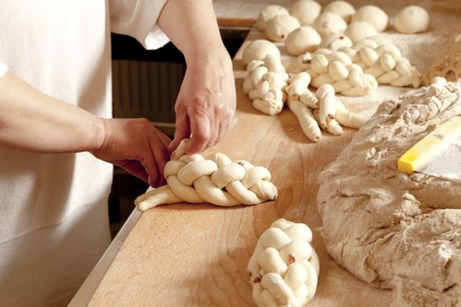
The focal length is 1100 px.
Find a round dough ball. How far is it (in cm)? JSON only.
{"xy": [259, 51], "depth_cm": 227.3}
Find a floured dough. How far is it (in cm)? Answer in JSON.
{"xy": [210, 182], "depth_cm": 173.5}
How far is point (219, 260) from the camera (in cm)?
161.5
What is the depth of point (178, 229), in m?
1.688
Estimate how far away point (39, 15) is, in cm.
175.3
